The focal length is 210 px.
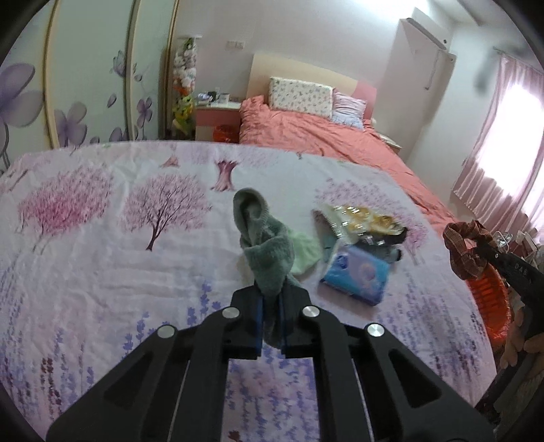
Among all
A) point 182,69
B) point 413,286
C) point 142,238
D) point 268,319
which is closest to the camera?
point 268,319

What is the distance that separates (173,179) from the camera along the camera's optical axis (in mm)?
289

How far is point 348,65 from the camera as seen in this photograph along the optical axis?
5.614ft

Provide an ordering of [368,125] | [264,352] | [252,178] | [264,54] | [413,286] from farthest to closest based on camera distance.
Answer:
1. [368,125]
2. [264,54]
3. [252,178]
4. [413,286]
5. [264,352]

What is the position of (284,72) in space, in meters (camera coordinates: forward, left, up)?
(1.682, -0.137, 1.476)

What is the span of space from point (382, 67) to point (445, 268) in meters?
2.606

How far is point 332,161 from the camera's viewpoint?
455 mm

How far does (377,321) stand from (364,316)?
0.057 feet

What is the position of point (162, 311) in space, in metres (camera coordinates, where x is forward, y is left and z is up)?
(0.151, 0.094, -0.077)

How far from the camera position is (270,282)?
0.318 feet

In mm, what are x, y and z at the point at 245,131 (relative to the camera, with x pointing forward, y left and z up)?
(1295, 170, 602)

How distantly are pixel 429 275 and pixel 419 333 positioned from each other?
0.110 meters

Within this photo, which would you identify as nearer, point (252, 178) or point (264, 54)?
point (252, 178)

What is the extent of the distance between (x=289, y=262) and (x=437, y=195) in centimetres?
311.2

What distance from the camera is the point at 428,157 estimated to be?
89.47 inches

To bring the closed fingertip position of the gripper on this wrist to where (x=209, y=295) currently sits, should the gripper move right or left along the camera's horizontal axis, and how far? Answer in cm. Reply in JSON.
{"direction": "left", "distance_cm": 5.5}

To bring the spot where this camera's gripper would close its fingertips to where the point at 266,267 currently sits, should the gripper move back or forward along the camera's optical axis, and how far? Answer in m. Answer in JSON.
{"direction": "back", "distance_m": 0.031}

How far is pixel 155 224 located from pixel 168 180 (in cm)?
9.5

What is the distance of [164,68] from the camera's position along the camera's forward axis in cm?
141.7

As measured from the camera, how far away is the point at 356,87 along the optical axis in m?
1.844

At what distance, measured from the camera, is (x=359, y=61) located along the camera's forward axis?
1.667m

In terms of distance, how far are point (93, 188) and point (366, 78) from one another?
2.651 m

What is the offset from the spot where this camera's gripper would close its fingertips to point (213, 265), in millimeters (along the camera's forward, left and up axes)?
(70, 57, -8)

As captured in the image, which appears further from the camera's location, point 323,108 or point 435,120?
point 435,120

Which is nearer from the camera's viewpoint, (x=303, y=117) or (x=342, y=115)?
(x=303, y=117)

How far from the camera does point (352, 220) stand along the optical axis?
250mm

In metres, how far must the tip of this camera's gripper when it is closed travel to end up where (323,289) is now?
0.098
